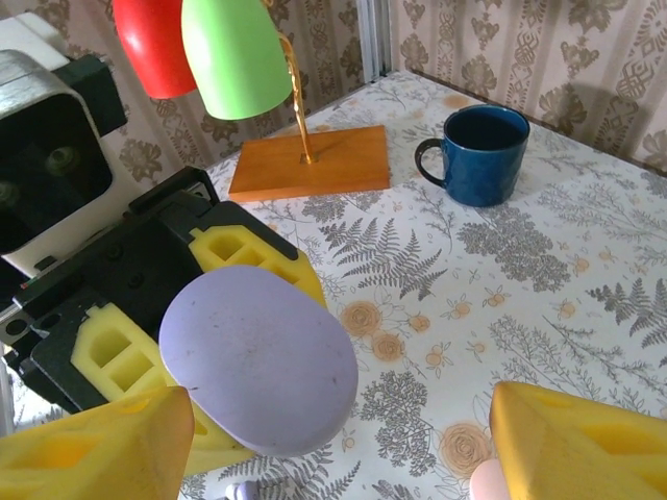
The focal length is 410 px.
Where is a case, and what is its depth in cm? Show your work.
Position in the image: (261, 353)
Edge pixels: (184, 288), (340, 429)
Size in the image = sqrt((340 - 184)^2 + (429 - 288)^2) = 210 px
Real size: about 5.7 cm
Distance = focal length * real size / size in the image = 410 * 5.7 / 210 = 11.1 cm
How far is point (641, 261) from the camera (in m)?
0.397
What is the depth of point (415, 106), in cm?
64.1
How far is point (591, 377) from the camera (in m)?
0.333
